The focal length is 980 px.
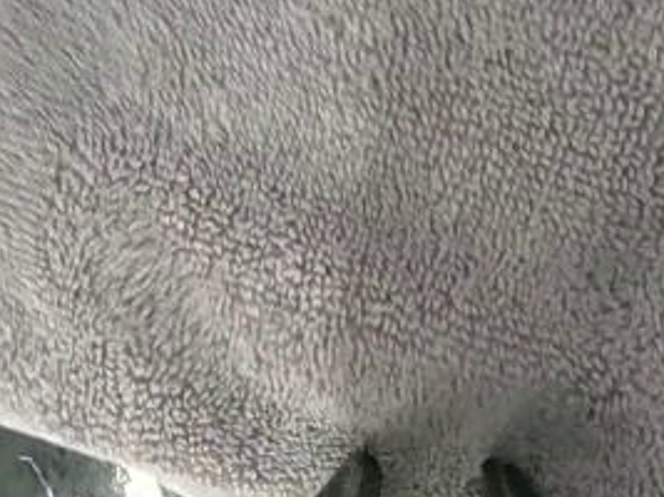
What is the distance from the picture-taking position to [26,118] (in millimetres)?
152

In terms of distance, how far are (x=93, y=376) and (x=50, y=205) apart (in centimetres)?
2.9

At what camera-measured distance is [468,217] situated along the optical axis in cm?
12.8

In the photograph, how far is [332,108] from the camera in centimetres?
13.1

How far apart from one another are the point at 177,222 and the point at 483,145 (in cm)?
4.8

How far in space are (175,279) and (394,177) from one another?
4.0 centimetres

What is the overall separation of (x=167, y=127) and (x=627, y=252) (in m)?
0.07

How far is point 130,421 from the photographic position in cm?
16.4

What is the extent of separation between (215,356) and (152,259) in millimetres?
17

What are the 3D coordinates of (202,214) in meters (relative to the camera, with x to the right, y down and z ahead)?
(-0.018, -0.005, 0.144)

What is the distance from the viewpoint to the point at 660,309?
0.12 metres

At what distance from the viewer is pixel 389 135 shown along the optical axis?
129 millimetres

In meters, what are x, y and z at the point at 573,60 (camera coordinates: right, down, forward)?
(0.029, -0.022, 0.116)

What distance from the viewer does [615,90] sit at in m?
0.12

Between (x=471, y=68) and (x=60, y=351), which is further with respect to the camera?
(x=60, y=351)

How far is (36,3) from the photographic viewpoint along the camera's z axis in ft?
0.48

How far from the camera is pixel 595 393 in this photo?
5.07 inches

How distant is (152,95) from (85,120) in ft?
0.04

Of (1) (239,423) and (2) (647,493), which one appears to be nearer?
(2) (647,493)

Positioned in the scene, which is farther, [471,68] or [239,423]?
[239,423]

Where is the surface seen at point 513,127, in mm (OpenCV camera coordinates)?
(23, -15, 122)
